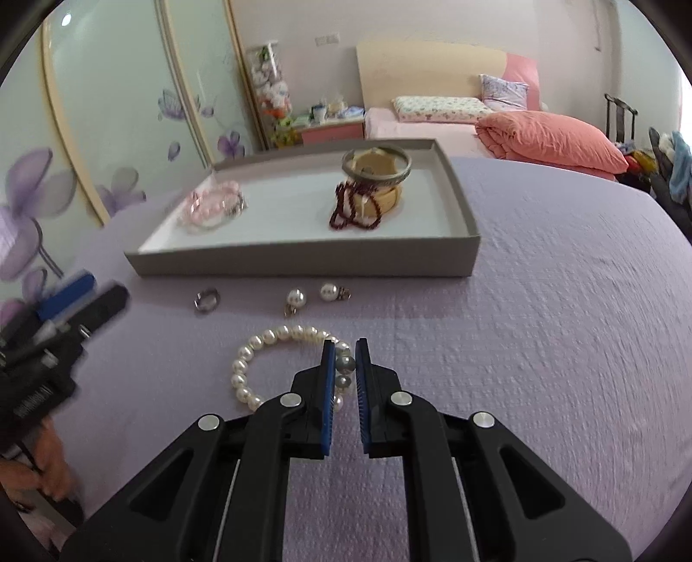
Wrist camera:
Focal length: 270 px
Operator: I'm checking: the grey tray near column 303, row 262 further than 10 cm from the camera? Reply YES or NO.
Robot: YES
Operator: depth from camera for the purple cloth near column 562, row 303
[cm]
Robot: I'd estimate 13.8 cm.
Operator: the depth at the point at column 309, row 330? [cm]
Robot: The point at column 309, row 330 sits about 15.2 cm away.
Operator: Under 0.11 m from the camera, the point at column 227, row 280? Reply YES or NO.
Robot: NO
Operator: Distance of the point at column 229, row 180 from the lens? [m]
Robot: The depth is 0.337 m.
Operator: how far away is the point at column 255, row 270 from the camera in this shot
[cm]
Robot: It's roughly 18.8 cm from the lens.
